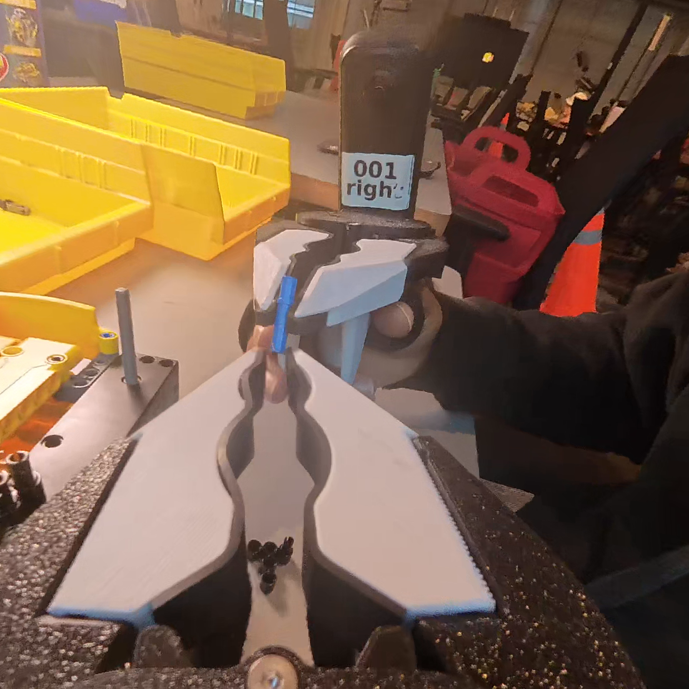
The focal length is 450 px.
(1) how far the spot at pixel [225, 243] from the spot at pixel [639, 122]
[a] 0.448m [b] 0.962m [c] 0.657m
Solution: [b]
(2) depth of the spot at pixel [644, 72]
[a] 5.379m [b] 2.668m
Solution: [a]
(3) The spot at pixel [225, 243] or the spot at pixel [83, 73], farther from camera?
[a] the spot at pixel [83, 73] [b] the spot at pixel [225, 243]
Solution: [a]
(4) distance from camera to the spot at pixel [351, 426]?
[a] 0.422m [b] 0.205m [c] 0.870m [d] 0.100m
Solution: [d]
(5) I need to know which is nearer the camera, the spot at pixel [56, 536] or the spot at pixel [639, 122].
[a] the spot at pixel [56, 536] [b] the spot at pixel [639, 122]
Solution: [a]
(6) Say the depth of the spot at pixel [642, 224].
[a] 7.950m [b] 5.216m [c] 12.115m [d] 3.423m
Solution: [d]
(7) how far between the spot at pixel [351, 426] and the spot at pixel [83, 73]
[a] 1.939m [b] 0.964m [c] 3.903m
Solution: [b]
